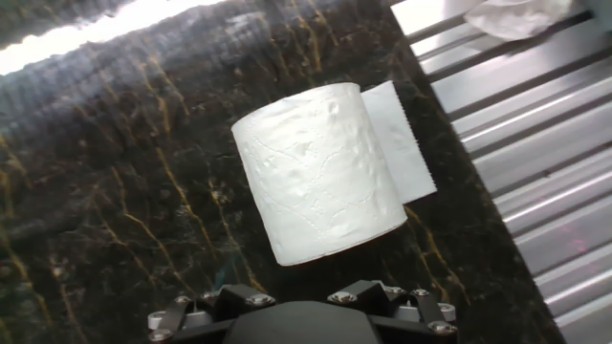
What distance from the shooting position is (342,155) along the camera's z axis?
277 millimetres

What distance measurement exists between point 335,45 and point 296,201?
0.547ft

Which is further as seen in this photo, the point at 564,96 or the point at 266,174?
the point at 564,96

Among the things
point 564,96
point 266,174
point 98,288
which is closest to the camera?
point 266,174

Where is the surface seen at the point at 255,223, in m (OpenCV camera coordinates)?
(-0.045, 0.046, 0.364)

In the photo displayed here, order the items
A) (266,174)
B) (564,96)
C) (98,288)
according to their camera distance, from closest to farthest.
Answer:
(266,174), (98,288), (564,96)

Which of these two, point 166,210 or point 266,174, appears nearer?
point 266,174

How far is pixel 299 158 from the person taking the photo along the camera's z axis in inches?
10.85

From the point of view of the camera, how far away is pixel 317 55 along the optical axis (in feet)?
1.236

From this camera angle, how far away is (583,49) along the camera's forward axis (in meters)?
0.389

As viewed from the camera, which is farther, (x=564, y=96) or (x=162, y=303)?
(x=564, y=96)

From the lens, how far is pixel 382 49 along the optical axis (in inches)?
14.95

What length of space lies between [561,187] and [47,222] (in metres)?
0.438

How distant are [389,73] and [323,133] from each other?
133 mm

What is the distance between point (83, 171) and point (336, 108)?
22.4 cm

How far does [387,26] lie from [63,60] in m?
0.280

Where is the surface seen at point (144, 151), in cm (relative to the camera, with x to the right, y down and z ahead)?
(-13.8, -1.4, 36.5)

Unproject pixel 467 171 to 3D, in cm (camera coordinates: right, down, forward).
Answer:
(13.7, 0.3, 37.5)

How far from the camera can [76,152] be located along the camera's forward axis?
1.190 feet

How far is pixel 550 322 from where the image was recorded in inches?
14.53

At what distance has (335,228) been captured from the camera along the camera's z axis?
0.270 metres

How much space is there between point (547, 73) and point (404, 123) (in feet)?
0.455

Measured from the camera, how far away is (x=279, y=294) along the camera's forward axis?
0.361m
